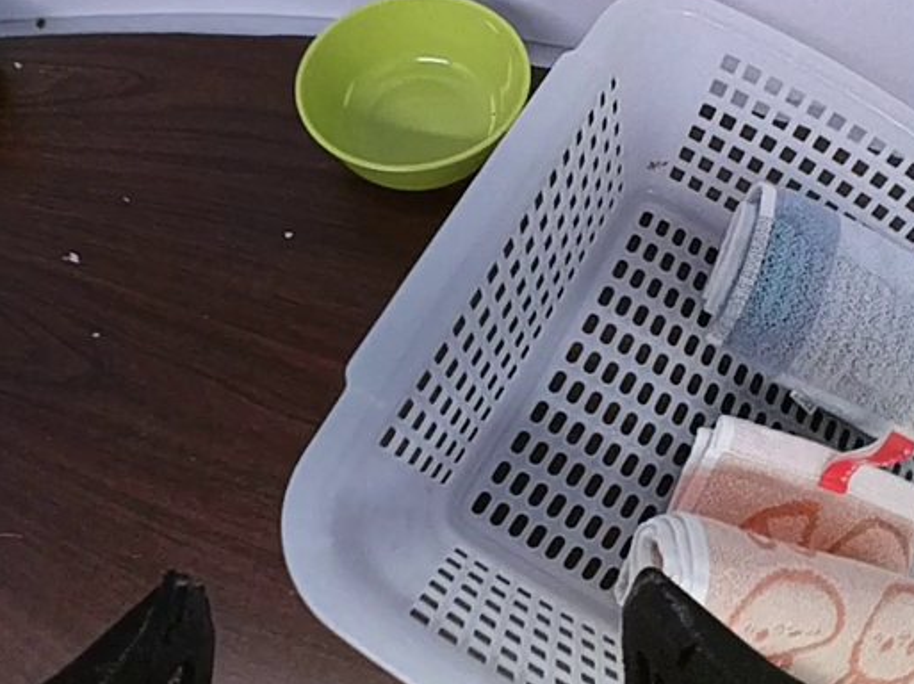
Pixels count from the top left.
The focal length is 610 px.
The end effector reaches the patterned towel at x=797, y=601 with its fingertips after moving 134 millimeters to the right, 76 millimeters down and 40 millimeters forward.
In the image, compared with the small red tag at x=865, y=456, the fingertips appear lower.
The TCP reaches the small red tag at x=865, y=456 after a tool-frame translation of 172 millimeters to the right, 43 millimeters down and 74 millimeters forward.
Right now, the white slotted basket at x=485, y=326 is 125 millimeters from the gripper tips.
